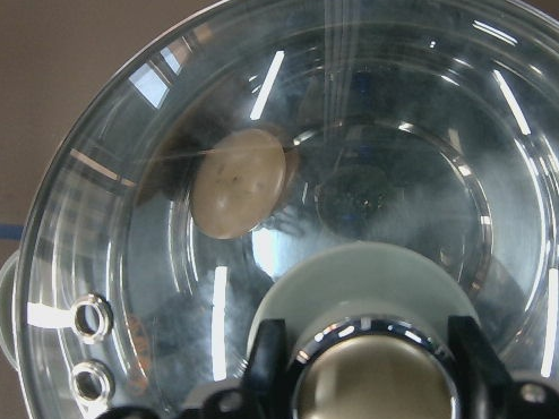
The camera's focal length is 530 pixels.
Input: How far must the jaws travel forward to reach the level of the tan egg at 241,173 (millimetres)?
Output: About 77 millimetres.
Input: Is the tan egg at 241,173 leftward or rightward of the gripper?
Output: Left, I think.
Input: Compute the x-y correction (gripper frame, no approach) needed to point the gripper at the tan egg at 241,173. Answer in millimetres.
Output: The gripper should go 49 millimetres left and 41 millimetres up.
